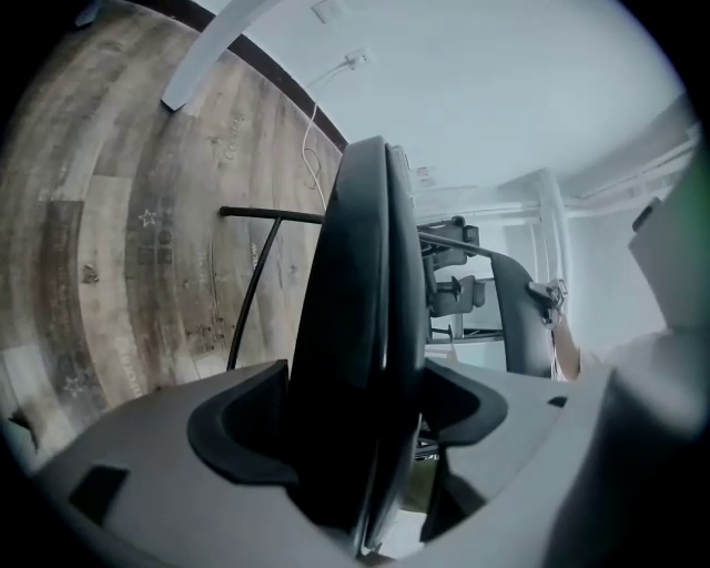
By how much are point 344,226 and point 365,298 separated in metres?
0.049

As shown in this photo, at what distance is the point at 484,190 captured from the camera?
5.647 feet

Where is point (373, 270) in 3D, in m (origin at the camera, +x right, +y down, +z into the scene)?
(0.011, -0.006, 0.092)

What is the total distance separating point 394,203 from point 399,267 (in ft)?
0.157

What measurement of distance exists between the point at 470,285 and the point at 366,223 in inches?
85.15

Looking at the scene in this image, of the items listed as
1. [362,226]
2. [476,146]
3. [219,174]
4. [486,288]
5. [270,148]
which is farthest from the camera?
[486,288]

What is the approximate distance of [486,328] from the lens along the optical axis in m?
2.214

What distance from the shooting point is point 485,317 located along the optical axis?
2241 millimetres

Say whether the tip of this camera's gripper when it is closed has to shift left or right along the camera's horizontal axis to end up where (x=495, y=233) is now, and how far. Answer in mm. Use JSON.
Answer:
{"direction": "right", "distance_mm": 1816}

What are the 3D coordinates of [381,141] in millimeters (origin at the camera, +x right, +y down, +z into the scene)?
(27, -134, 132)

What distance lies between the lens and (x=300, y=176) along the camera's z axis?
63.4 cm

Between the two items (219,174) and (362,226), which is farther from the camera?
(219,174)

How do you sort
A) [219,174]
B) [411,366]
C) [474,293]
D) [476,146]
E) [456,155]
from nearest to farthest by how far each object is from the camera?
[411,366] → [219,174] → [476,146] → [456,155] → [474,293]

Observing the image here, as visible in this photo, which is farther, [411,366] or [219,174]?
[219,174]

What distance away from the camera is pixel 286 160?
1.833ft

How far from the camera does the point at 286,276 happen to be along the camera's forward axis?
0.548 m

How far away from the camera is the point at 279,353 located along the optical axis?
1.576 ft

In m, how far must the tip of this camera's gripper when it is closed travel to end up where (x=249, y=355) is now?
0.424

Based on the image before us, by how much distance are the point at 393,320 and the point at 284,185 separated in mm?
662

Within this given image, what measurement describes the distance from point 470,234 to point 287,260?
1927mm

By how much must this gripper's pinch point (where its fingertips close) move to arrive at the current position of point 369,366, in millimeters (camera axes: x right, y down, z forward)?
(0, -12, -35)

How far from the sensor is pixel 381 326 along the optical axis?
3.22 inches

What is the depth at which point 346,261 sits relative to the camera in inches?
3.82

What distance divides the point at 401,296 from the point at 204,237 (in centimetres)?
44.1

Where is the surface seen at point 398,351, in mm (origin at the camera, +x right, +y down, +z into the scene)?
(24, 36, 81)

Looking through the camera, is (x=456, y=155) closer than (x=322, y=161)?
No

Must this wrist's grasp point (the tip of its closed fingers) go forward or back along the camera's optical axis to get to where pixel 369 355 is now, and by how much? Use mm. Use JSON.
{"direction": "back", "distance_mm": 33}
